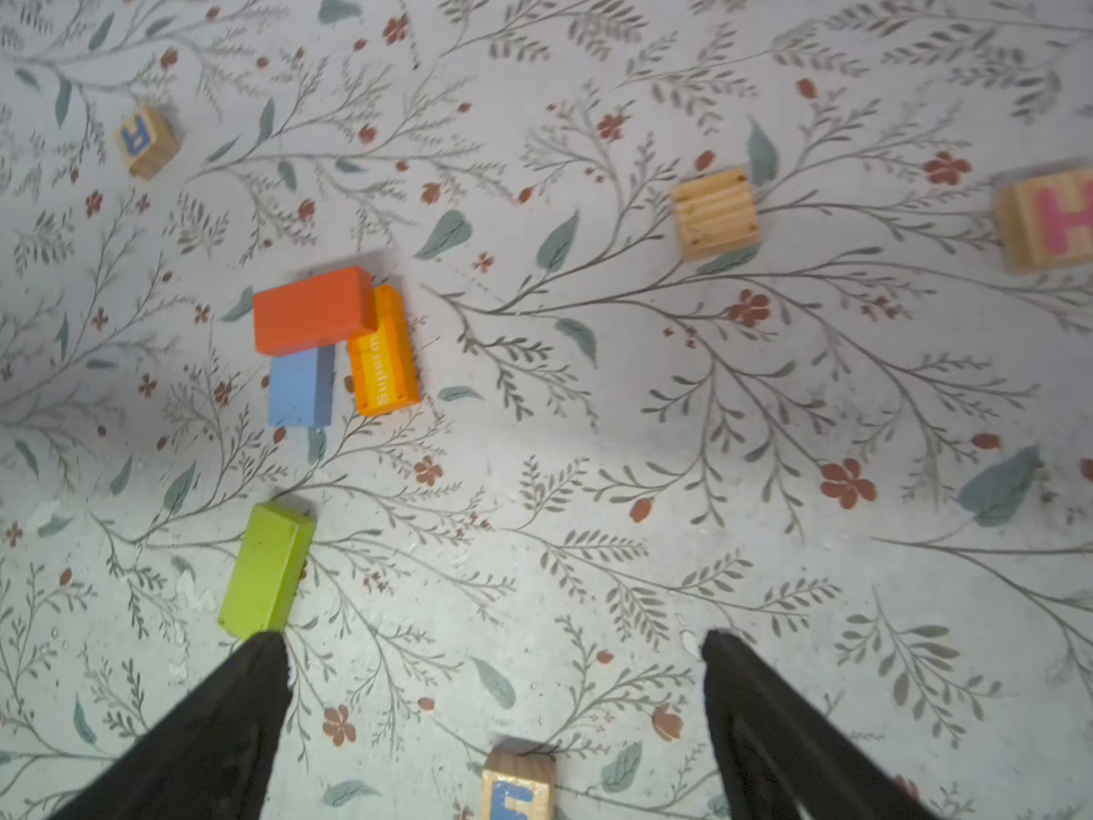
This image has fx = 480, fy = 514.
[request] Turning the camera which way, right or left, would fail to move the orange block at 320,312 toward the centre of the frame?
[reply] Right
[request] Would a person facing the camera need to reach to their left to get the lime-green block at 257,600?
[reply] No
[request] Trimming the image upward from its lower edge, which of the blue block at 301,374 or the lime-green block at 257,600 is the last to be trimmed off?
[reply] The blue block
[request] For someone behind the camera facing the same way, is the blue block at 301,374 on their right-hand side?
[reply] No
